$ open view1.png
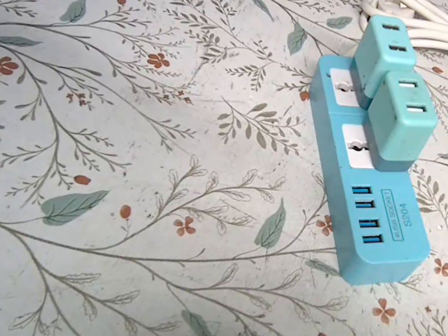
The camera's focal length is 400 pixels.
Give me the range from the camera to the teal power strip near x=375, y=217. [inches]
8.8
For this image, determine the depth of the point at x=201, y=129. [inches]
11.4
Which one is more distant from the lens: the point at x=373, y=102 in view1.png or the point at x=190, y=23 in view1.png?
point at x=190, y=23 in view1.png
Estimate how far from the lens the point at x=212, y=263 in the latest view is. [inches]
9.4
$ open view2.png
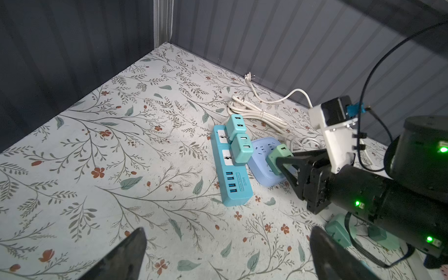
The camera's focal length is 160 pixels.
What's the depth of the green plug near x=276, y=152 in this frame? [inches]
12.5
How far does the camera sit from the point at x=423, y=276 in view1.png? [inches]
9.3
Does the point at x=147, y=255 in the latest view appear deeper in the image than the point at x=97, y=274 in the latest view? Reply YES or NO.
YES
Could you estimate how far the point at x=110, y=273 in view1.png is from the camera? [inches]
9.3
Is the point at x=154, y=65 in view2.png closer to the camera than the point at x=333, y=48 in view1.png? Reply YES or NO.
NO
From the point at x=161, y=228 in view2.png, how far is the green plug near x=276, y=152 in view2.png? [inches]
9.1
